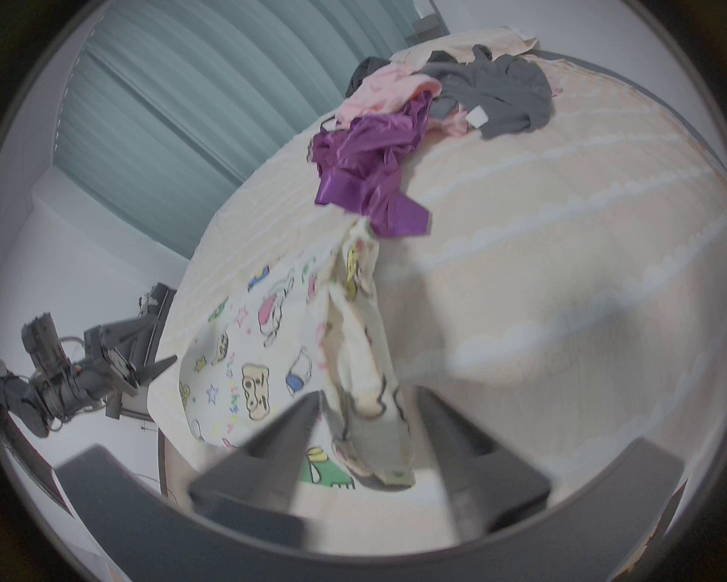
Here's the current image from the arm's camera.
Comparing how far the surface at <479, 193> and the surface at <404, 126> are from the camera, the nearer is the surface at <479, 193>.
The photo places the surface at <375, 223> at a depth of 7.4 inches.
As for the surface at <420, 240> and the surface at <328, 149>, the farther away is the surface at <328, 149>.
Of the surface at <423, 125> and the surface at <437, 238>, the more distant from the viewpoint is the surface at <423, 125>.
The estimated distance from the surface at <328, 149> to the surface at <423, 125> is 5.7 inches.
